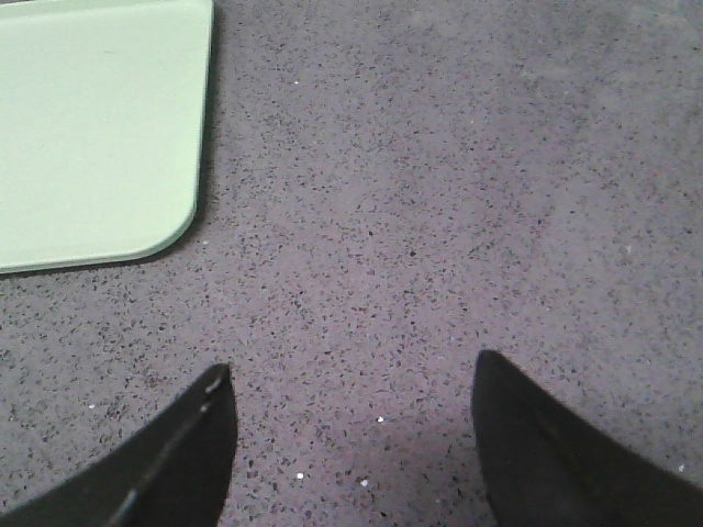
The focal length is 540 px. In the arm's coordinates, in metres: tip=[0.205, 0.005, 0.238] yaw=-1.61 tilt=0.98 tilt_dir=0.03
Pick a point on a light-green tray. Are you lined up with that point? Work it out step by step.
Light-green tray: pixel (103, 77)
Where the gripper would land if it went straight down: (397, 515)
Gap right in the picture ≈ -0.195 m
Gap up in the picture ≈ 0.295 m
Picture right, in the arm's axes = (cos(yaw), sin(yaw)) = (cos(-1.61), sin(-1.61)) = (-0.039, -0.999)
Picture up, in the arm's axes = (-sin(yaw), cos(yaw)) = (0.999, -0.039)
Move = gap right × picture right + gap up × picture up = -0.195 × (-0.039, -0.999) + 0.295 × (0.999, -0.039) = (0.302, 0.183) m
New position = tip + move = (0.205, 0.005) + (0.302, 0.183) = (0.507, 0.188) m
Length of the move = √(0.302² + 0.183²) = 0.353 m
Lined up (within 0.02 m)? 0.353 ≥ 0.02, so no
